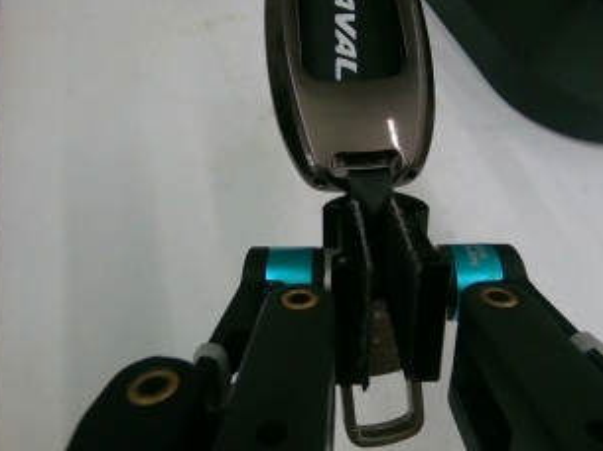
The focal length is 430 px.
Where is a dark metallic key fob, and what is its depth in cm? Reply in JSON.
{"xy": [349, 58], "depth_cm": 9.4}
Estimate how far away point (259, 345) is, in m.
0.060
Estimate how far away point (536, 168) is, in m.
0.249
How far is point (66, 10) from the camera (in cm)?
30.6
